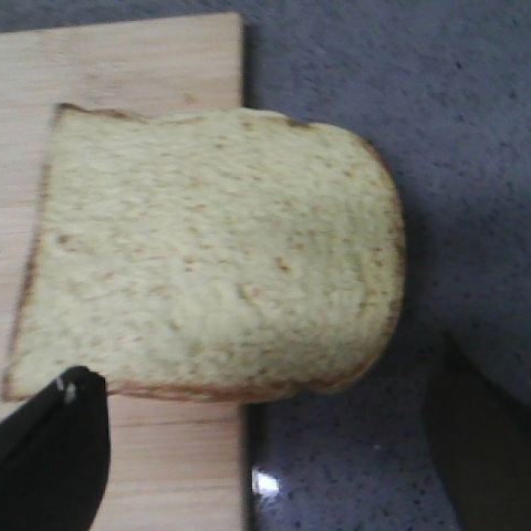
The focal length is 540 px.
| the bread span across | 14 cm |
